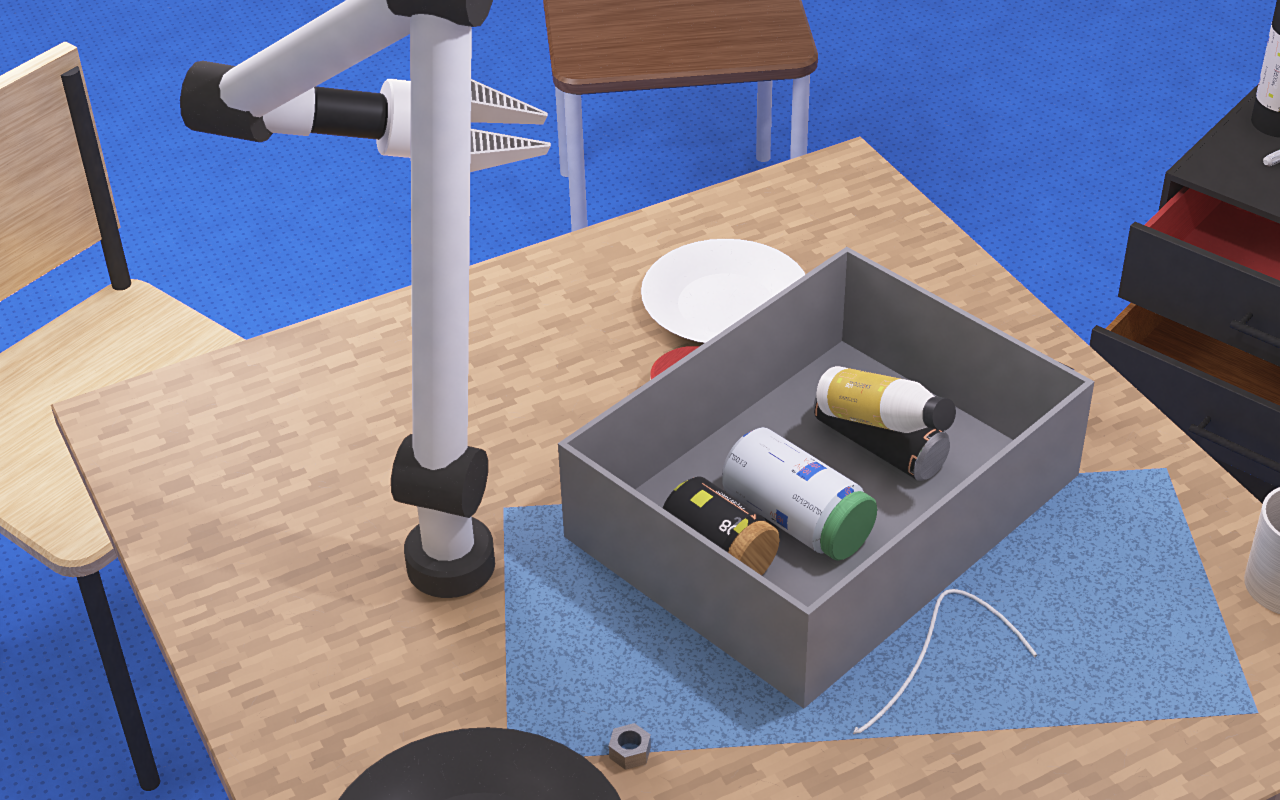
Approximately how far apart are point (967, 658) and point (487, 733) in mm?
427

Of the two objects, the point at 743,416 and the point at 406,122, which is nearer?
the point at 406,122

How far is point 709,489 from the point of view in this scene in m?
1.829

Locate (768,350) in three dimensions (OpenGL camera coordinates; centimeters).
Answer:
(12.7, 4.9, -198.3)

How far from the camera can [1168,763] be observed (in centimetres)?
167.0

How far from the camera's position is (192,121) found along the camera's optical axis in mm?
1767

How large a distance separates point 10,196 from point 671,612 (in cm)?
128.7

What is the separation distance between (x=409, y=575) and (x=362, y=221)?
199.9 centimetres

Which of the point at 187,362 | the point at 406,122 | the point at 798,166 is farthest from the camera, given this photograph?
the point at 798,166

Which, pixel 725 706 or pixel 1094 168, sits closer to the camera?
pixel 725 706

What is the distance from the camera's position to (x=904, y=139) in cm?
390.8

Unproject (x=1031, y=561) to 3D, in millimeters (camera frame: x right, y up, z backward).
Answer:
(361, -149, -1846)

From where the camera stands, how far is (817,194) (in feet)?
7.486

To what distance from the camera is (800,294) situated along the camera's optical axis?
1.977 meters

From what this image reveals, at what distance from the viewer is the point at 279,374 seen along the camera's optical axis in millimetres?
2068

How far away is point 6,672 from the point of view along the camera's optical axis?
293.7 centimetres

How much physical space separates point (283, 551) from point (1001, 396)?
2.312 ft
